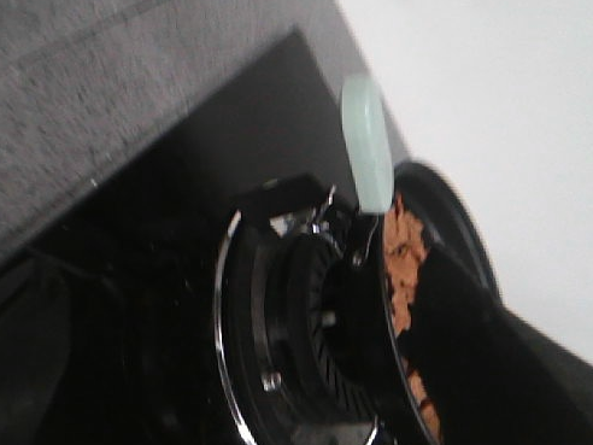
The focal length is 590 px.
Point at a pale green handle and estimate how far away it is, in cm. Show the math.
Pixel: (363, 122)
Endpoints: (356, 75), (378, 213)
Size in the image = sqrt((378 - 356)^2 + (213 - 75)^2) = 140 px
Physical size: about 5.6 cm
Distance = focal length * physical size / size in the image = 590 * 5.6 / 140 = 23.6 cm
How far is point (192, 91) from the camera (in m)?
0.340
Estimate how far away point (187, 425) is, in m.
0.265
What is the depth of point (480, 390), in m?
0.090
